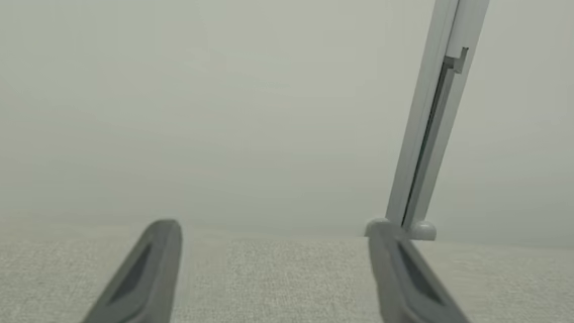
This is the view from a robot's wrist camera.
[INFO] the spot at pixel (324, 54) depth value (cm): 66
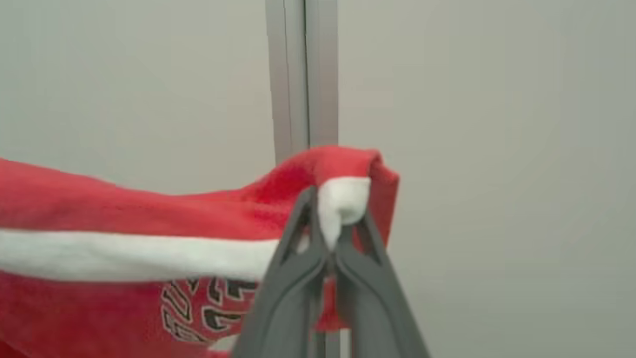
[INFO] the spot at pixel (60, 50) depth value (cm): 50
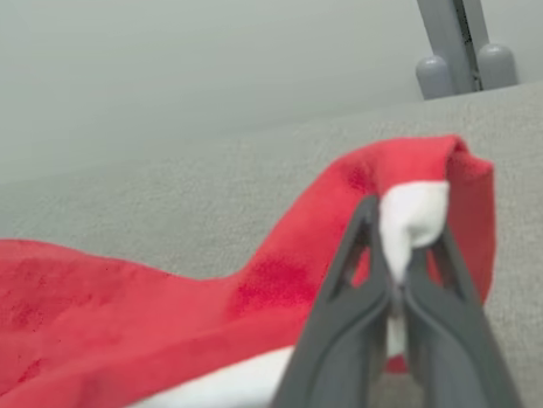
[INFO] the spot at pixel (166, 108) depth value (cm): 80
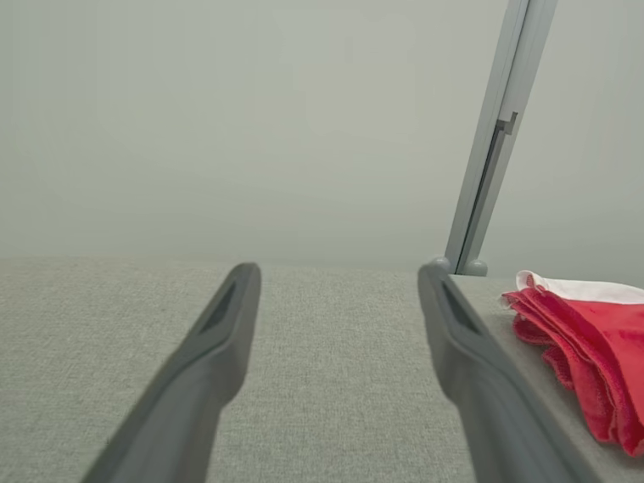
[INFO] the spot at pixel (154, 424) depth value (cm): 6
